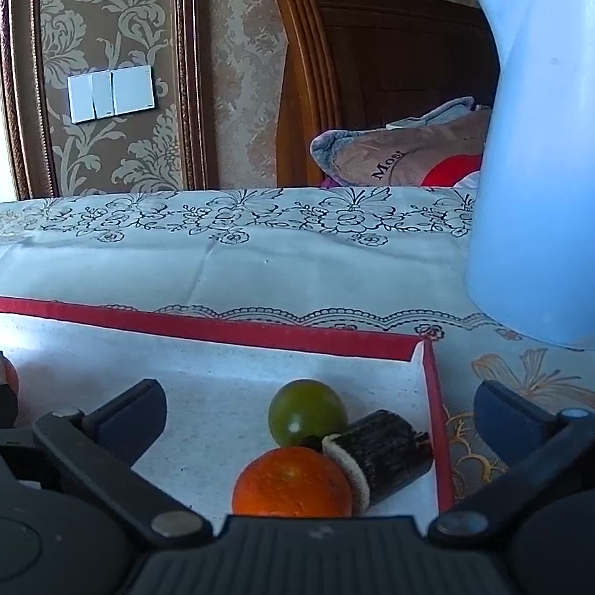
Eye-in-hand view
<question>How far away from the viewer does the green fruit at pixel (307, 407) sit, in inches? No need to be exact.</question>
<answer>8 in</answer>
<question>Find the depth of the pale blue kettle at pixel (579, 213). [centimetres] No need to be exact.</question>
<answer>26 cm</answer>
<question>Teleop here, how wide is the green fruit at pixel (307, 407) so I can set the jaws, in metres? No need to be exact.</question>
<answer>0.03 m</answer>
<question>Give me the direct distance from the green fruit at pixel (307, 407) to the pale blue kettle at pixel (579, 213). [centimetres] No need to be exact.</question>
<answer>19 cm</answer>
